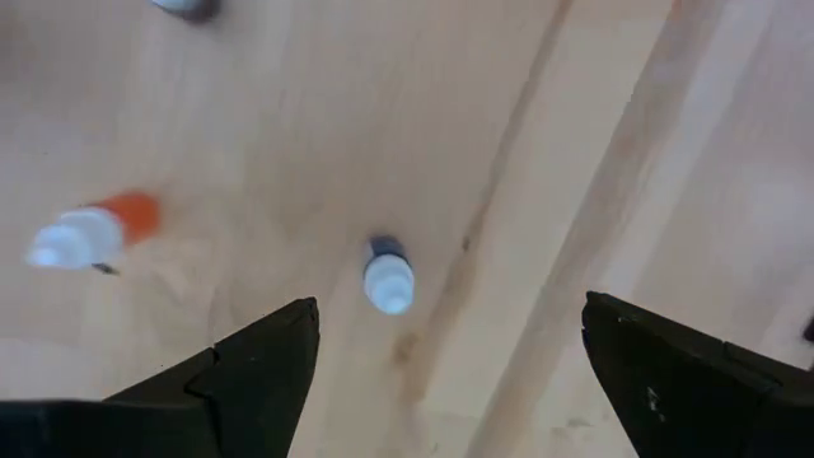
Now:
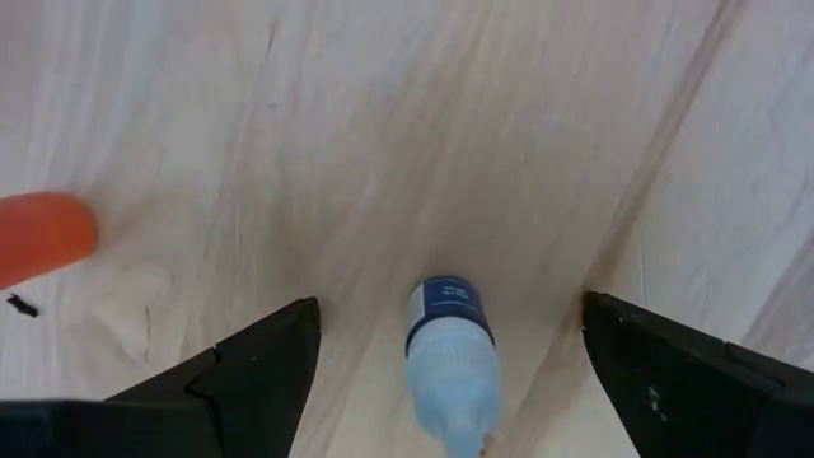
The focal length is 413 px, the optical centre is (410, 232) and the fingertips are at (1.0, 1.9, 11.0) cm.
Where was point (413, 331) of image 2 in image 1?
[367, 265]
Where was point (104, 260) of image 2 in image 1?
[165, 235]
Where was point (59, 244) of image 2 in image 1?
[134, 228]
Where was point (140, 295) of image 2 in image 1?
[189, 259]
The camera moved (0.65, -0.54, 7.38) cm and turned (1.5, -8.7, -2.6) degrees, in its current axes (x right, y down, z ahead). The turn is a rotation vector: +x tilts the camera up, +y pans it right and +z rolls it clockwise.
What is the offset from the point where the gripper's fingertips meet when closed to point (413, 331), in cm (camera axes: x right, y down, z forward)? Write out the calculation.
Same point in image 1: (367, 265)
Lens distortion: small
Corrected for the turn = (367, 265) rotated by (-1.5, 8.7, 2.6) degrees = (428, 275)
Shift in y = 275 - 331 = -56 px
Pixels from centre = 275 - 232 = 43 px
Depth = (focal length × move down - pixels from centre × move ahead) / shift = (413 × (-0.54) - 43 × 7.38) / (-56) = (-223.02 - 317.34) / (-56) = -540.36 / (-56) = 9.6 cm
Right of the camera = (x - centre x) × depth / focal length = (413 - 410) × 9.6 / 413 = 0.1 cm
Down from the camera = (y - centre y) × depth / focal length = (331 - 232) × 9.6 / 413 = 2.3 cm
From the fingertips = (right, down, depth) - fingertips = (0.1, 2.3, 9.6) - (1.0, 1.9, 11.0) = (-0.9, 0.4, -1.4) cm
If I closed now, would that point be between the fingertips? yes
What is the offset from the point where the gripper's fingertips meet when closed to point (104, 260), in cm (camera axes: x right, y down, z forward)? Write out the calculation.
Same point in image 1: (165, 235)
Lens distortion: small
Corrected for the turn = (165, 235) rotated by (-1.5, 8.7, 2.6) degrees = (243, 236)
Shift in x = 243 - 104 = 139 px
Pixels from centre = 243 - 410 = -167 px
Depth = (focal length × move right - pixels from centre × move ahead) / shift = (413 × 0.65 - (-167) × 7.38) / 139 = (268.45 - (-1232.46)) / 139 = 1500.91 / 139 = 10.8 cm
Right of the camera = (x - centre x) × depth / focal length = (104 - 410) × 10.8 / 413 = -8.0 cm
Down from the camera = (y - centre y) × depth / focal length = (260 - 232) × 10.8 / 413 = 0.7 cm
From the fingertips = (right, down, depth) - fingertips = (-8.0, 0.7, 10.8) - (1.0, 1.9, 11.0) = (-9.0, -1.2, -0.2) cm
If I closed now, would that point be between the fingertips? no
